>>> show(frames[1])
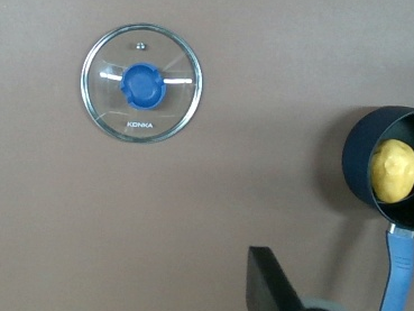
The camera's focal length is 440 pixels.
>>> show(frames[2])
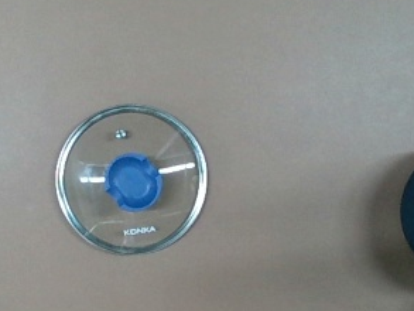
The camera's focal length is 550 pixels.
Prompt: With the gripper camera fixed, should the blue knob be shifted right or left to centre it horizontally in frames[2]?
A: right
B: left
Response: A

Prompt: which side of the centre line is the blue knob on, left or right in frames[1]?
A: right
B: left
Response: B

